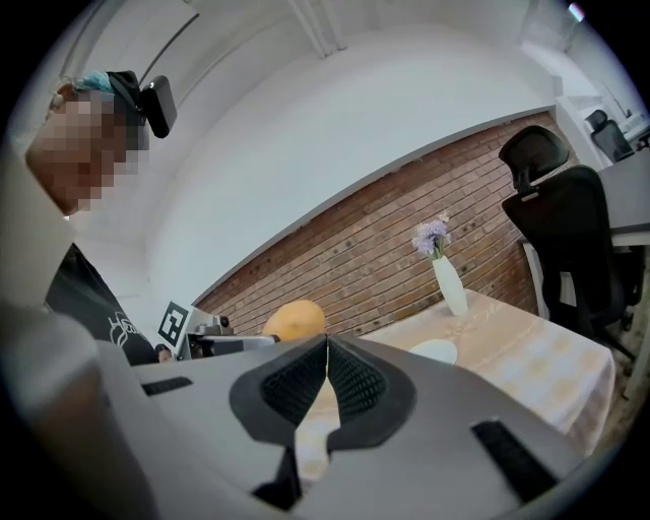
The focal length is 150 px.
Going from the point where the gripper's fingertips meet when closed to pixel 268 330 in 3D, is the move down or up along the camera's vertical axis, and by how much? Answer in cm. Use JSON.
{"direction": "down", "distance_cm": 3.3}

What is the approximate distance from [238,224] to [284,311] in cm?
100.4

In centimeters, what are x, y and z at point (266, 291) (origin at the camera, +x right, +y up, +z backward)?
(-43.4, -23.3, -105.2)

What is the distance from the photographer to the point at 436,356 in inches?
12.16

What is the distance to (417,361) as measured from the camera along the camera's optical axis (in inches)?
2.56

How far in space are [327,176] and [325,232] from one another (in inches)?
12.49

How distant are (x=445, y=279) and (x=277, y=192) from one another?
928 millimetres

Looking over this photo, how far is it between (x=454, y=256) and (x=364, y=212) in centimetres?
55.0

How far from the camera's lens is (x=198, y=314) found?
16.7cm

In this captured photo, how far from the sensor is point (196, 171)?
1.186 metres

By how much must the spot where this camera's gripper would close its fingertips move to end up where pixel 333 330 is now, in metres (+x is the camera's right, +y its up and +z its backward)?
(0.048, -0.383, -0.785)

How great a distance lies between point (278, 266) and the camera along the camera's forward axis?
1.015 m

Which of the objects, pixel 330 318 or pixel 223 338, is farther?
pixel 330 318

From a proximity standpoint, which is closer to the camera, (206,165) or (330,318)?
(330,318)

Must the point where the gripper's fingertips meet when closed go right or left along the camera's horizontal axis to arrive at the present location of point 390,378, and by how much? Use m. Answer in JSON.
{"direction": "right", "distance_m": 0.035}

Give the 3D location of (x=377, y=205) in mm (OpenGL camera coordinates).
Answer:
(282, 303, -811)

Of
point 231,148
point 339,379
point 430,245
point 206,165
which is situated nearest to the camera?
point 339,379

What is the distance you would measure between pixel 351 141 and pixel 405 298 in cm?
89.8

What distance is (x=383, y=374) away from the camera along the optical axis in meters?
0.057

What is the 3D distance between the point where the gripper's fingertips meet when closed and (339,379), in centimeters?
3.7

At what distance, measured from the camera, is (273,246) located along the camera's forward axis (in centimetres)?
102.8

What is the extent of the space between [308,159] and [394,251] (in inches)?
27.84

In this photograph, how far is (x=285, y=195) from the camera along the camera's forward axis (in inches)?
32.82

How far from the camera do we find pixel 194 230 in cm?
115.6

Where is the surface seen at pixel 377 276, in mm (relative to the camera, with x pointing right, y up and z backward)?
(275, -93, -812)

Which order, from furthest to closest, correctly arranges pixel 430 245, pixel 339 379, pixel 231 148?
pixel 231 148
pixel 430 245
pixel 339 379
